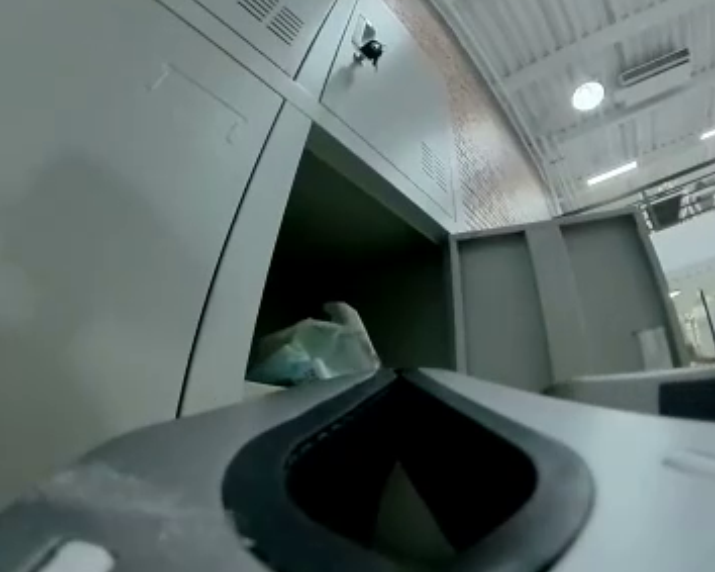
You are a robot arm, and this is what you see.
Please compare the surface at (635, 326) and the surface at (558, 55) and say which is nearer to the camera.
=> the surface at (635, 326)
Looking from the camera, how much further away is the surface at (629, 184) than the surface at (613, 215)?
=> 3.45 metres
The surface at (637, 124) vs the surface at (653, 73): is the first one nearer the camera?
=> no
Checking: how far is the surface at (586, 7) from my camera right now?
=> 2.17 metres
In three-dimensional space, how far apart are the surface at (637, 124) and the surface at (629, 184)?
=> 1.02 metres
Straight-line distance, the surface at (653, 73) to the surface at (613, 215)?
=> 5.26 metres
